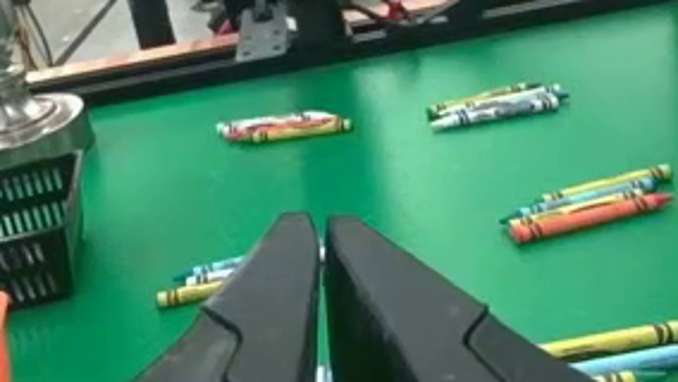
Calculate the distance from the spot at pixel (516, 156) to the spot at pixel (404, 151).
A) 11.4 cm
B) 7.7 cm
B)
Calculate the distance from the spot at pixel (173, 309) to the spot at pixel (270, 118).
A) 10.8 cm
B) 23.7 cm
B)
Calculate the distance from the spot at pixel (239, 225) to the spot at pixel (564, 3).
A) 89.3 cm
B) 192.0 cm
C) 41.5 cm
C)
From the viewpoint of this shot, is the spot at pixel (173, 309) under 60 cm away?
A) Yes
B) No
A)
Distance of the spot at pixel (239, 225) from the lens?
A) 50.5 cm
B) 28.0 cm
A)
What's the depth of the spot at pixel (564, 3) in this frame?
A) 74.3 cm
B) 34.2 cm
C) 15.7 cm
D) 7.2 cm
A)
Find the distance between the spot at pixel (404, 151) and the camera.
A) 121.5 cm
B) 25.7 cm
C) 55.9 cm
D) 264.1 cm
C)
